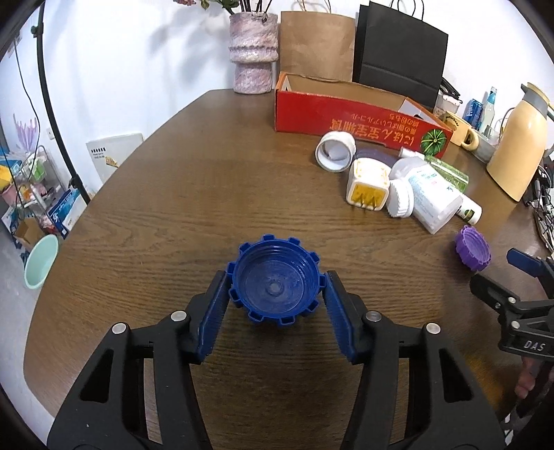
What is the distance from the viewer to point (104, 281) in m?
0.135

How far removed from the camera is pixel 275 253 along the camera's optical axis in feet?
0.403

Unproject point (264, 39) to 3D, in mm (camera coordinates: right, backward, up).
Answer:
(-28, -379, 436)

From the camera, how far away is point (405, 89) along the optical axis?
424mm

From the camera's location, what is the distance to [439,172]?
0.247m

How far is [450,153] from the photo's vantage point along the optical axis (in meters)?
0.363

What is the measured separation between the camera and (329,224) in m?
0.192

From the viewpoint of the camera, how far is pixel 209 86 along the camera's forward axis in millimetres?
573

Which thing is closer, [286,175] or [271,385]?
[271,385]

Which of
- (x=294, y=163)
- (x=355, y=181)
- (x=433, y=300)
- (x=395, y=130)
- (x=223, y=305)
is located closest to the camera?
(x=223, y=305)

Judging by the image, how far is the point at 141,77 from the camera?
20.64 inches

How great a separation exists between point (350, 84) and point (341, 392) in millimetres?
565

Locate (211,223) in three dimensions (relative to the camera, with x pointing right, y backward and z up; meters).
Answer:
(-0.058, -0.186, -0.004)

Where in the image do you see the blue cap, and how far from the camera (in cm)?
(275, 284), 11.6 cm

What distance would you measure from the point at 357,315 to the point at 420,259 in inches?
5.48

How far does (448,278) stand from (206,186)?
27.0 cm

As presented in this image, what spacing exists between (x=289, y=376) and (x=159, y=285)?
11.4 centimetres

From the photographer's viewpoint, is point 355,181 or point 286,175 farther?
point 286,175
